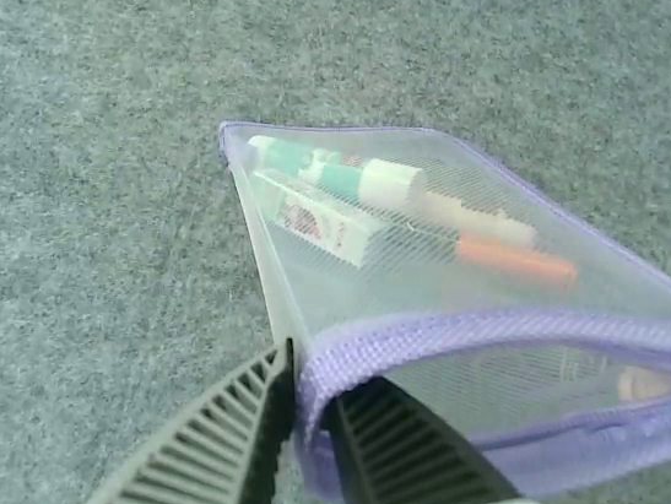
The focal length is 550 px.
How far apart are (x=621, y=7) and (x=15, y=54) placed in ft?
1.179

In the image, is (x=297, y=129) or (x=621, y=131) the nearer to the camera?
(x=297, y=129)

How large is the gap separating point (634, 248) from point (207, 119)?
24.9cm

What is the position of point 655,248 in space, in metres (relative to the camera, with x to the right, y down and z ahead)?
(0.184, -0.002, 0.318)

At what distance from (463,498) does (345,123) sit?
9.90 inches

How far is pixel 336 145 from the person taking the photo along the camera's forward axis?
0.292 m

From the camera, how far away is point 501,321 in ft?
0.385

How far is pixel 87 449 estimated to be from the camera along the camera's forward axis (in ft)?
0.822

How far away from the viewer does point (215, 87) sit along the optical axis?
30.3 cm

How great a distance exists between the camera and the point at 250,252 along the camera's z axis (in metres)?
0.283

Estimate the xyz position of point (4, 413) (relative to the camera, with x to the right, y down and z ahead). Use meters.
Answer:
(-0.149, 0.073, 0.250)

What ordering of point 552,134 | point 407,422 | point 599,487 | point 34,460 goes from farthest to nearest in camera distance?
point 552,134
point 599,487
point 34,460
point 407,422

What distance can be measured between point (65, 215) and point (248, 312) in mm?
101

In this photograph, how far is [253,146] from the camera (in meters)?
0.286

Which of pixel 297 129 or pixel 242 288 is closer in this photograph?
pixel 242 288

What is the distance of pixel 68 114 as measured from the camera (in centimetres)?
28.7

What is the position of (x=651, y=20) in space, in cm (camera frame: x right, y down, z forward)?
(20.4, -14.9, 35.9)

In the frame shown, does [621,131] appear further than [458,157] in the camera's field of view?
Yes

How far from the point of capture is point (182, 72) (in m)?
0.302

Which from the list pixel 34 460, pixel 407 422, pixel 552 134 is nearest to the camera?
pixel 407 422

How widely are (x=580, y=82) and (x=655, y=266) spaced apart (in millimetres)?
119

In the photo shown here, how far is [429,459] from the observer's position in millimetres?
93

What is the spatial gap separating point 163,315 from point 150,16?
0.541ft
